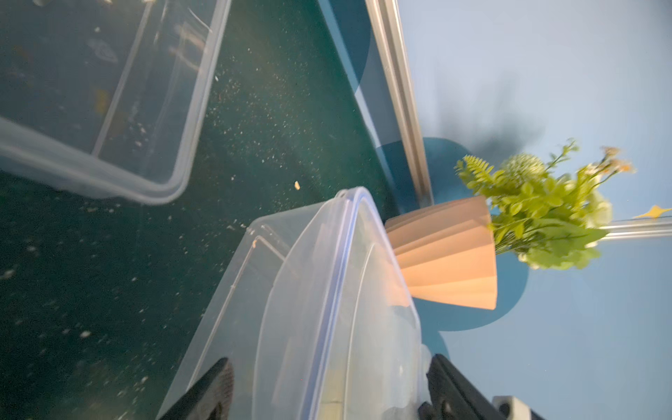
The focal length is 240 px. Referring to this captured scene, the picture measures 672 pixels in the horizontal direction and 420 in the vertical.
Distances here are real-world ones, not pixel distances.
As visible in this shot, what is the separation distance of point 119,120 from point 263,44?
13.7 cm

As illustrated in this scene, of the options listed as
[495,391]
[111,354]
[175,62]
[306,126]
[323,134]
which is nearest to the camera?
[111,354]

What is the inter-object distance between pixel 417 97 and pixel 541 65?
0.172m

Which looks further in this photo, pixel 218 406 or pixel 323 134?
pixel 323 134

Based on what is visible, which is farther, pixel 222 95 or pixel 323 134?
pixel 323 134

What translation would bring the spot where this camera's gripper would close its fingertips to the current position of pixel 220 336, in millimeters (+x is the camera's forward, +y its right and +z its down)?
(46, -67, 10)

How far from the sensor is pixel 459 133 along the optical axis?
1.470ft

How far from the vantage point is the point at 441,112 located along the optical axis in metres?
0.423

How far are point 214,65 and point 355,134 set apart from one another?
9.71 inches

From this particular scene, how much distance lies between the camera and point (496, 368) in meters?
0.565

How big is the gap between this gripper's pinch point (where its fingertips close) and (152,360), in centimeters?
8.5

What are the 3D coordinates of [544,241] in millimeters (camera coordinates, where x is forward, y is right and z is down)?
(361, 327, 19)

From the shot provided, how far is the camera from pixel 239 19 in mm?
173

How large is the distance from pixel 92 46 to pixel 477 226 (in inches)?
16.74

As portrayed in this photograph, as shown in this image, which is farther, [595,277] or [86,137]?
[595,277]

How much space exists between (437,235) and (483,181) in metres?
0.112

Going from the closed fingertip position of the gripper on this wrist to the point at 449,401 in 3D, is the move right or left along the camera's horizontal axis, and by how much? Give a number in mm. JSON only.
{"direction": "right", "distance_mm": 39}

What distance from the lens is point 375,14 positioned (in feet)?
0.919

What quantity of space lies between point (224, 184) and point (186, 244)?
0.043 meters

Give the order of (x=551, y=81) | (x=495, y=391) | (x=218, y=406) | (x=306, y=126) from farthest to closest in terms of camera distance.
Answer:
(x=495, y=391), (x=551, y=81), (x=306, y=126), (x=218, y=406)

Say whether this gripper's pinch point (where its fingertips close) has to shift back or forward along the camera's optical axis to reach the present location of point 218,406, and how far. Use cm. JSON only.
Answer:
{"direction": "back", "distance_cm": 1.8}

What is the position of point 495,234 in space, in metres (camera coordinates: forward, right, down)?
(0.374, 0.260, 0.010)

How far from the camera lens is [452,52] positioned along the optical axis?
0.350 m

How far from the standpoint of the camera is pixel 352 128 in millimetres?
358

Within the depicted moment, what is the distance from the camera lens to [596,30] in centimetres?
30.7

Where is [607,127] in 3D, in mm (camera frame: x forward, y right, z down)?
(401, 469, -162)

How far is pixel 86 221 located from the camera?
3.67 inches
